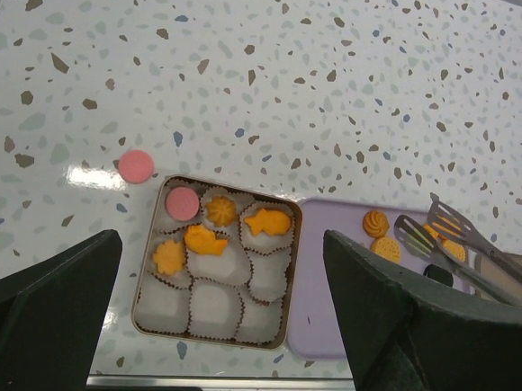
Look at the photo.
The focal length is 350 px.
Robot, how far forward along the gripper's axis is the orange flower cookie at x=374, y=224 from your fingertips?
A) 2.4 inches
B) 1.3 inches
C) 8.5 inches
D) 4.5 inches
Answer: C
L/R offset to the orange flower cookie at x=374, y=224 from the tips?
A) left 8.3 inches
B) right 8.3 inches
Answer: B
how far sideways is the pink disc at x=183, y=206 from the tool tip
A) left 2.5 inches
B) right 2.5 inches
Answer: A
